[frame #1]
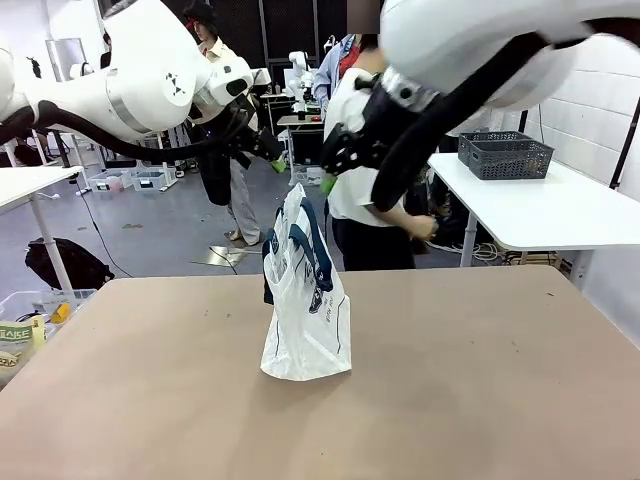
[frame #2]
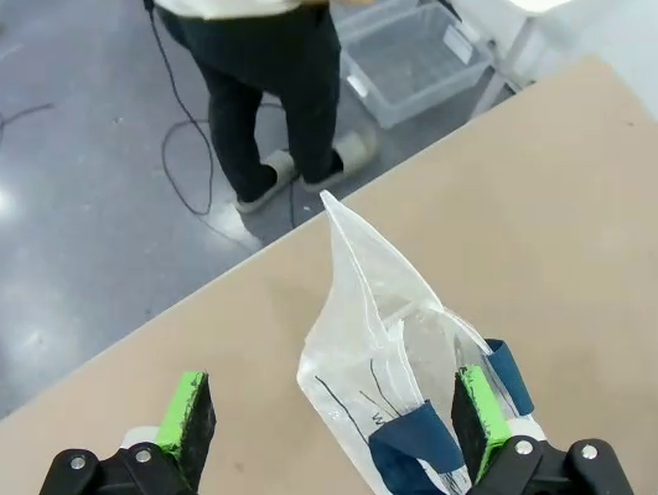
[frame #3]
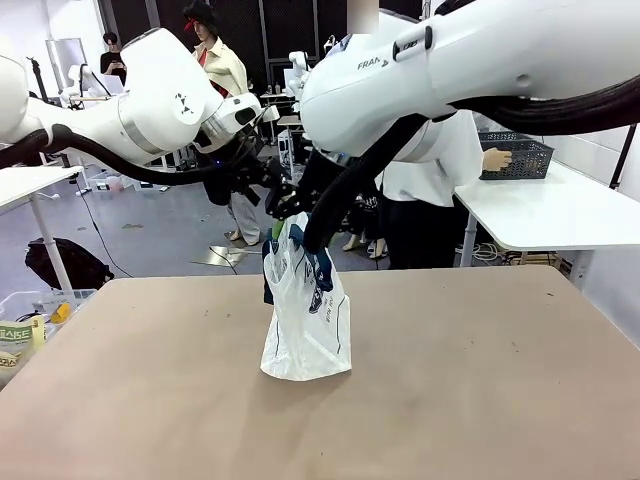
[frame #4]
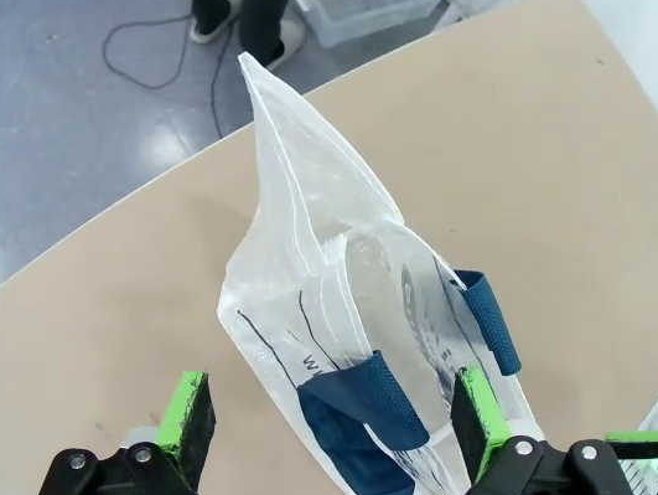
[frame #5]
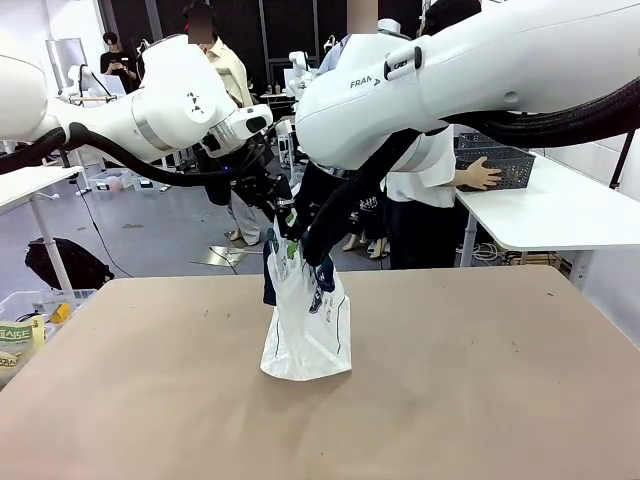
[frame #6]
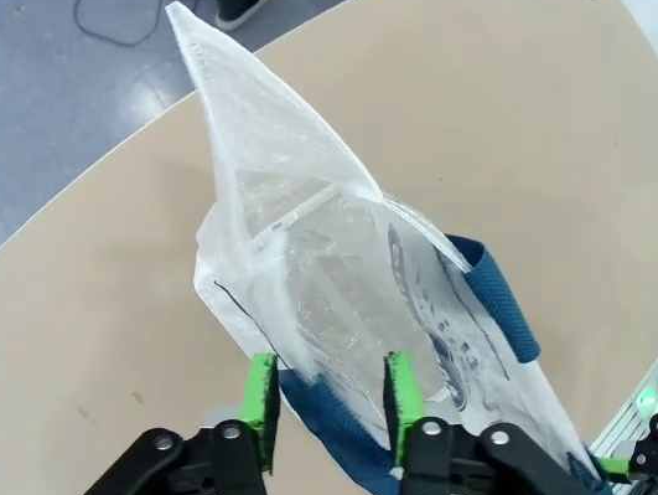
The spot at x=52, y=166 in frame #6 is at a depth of 1.138 metres.
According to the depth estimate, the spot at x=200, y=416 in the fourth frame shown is 0.120 metres from the camera.
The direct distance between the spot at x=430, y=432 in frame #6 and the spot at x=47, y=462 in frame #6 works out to 0.418 metres.
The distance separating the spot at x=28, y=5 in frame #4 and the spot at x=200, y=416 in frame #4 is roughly 1.851 metres.
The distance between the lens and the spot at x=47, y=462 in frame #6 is 0.342 metres.
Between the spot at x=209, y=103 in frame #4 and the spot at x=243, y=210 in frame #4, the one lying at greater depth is the spot at x=209, y=103 in frame #4.
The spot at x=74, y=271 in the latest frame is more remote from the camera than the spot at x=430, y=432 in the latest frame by 0.258 metres.
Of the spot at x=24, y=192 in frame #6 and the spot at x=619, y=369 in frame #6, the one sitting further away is the spot at x=24, y=192 in frame #6.
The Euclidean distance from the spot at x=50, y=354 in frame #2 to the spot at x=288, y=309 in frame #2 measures 1.232 metres.
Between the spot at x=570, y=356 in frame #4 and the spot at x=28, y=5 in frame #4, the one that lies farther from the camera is the spot at x=28, y=5 in frame #4.
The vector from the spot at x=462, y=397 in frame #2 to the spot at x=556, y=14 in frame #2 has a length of 1.680 metres.
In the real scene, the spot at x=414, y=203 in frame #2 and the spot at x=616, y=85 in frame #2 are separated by 0.461 metres, point to point.
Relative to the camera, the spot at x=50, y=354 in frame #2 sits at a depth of 1.284 metres.
